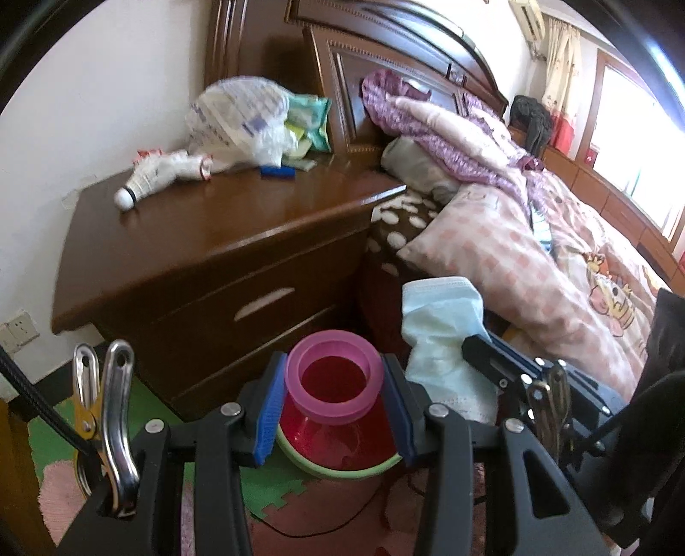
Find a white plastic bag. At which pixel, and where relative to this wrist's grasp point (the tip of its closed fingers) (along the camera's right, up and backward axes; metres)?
[240, 116], offset (-0.122, 0.271, -0.149)

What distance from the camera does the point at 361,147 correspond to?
48.5cm

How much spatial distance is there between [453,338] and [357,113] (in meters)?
0.501

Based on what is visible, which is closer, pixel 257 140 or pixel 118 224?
pixel 118 224

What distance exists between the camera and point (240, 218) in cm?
23.3

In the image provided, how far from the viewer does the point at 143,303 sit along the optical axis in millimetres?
195

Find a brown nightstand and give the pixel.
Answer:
(223, 240)

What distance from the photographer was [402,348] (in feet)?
1.586

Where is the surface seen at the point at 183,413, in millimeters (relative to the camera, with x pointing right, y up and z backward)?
(-240, -198, -346)

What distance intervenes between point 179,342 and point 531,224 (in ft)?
1.866

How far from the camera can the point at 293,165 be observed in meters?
0.351

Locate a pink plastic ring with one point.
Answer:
[332, 344]

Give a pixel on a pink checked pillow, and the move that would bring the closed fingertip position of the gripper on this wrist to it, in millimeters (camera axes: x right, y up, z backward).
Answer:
(505, 265), offset (220, 68, -148)

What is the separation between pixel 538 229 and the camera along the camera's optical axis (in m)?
0.369

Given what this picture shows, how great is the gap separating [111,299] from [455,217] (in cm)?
40.4

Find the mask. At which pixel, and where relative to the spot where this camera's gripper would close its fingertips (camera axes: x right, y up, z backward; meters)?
(441,329), offset (0.072, 0.010, -0.029)

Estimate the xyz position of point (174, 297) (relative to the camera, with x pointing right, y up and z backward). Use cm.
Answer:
(-15.1, -0.5, -22.0)

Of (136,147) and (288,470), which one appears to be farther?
(288,470)

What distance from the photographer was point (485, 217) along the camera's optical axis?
1.040 feet

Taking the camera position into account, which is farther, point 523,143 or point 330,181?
point 523,143

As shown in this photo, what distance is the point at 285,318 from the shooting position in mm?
392

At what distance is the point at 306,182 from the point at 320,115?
0.158 metres
